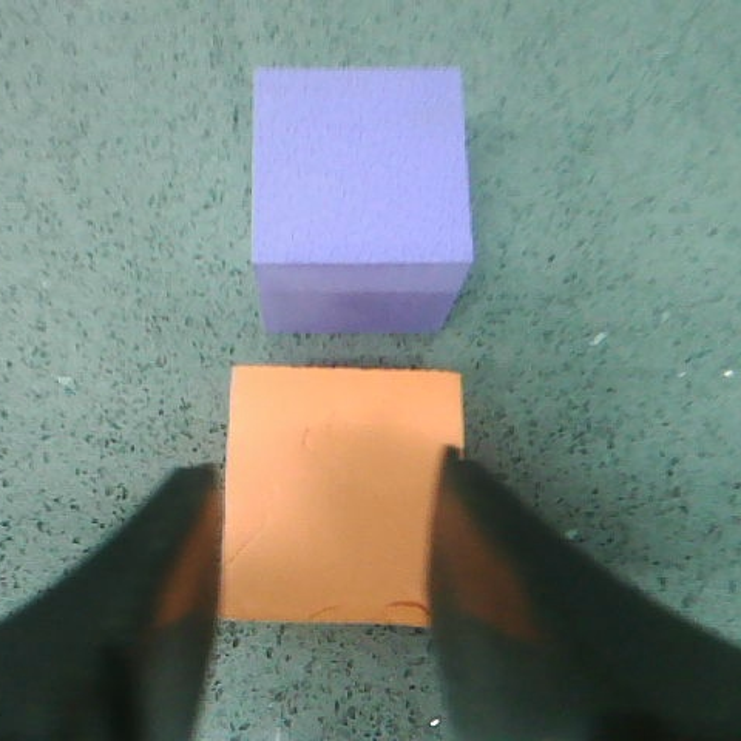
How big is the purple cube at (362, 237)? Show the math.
Actual span ≈ 8.2 cm
Edge pixels: (362, 68), (362, 331)
Span in pixels = 331 - 68 = 263 px
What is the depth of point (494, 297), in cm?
26.6
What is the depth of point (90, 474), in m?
0.247
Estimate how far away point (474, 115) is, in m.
0.288
